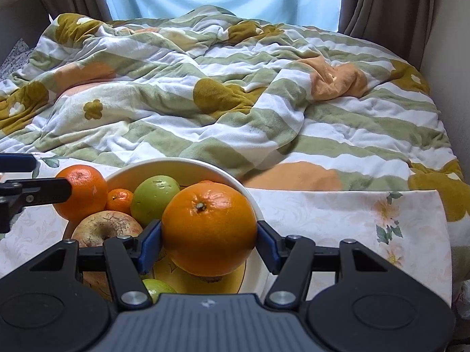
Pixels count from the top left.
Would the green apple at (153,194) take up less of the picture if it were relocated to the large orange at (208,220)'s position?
no
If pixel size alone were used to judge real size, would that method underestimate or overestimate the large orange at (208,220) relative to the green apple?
overestimate
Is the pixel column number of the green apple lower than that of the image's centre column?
yes
